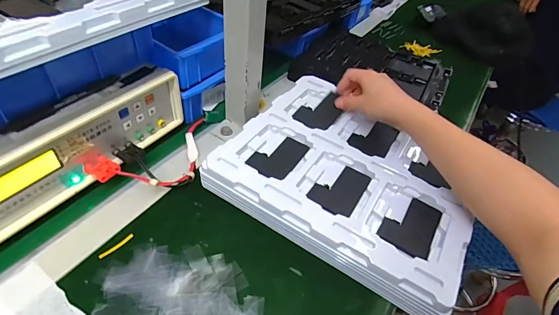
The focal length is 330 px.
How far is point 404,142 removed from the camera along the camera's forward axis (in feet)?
1.571

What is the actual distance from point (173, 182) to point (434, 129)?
1.086 ft

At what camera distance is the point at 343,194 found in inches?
16.27

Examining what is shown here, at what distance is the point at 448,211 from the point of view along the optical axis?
0.397m

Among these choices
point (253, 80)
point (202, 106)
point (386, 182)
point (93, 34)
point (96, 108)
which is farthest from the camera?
point (202, 106)

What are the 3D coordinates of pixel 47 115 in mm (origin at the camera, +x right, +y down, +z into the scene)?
(-257, -46, 363)

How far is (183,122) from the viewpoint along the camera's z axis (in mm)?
507

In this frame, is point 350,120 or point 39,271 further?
point 350,120

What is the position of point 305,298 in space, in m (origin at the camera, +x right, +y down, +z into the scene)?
(0.028, 0.151, 0.351)

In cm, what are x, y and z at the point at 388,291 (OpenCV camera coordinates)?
(11.5, 14.0, 34.5)

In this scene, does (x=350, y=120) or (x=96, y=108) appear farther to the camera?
(x=350, y=120)

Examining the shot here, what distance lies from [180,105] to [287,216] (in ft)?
0.769

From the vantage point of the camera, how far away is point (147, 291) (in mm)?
339

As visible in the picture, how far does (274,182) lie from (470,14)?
688 mm

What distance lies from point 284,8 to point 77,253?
1.855ft

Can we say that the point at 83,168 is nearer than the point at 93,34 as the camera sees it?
No

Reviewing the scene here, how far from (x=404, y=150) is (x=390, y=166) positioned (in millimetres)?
46

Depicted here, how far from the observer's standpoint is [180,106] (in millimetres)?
484

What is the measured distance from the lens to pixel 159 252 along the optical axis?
37.0 centimetres

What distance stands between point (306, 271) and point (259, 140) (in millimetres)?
187

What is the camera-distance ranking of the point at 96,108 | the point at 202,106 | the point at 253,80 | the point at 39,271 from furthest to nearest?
the point at 202,106, the point at 253,80, the point at 96,108, the point at 39,271

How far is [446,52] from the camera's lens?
798mm

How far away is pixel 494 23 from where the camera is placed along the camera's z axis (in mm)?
737
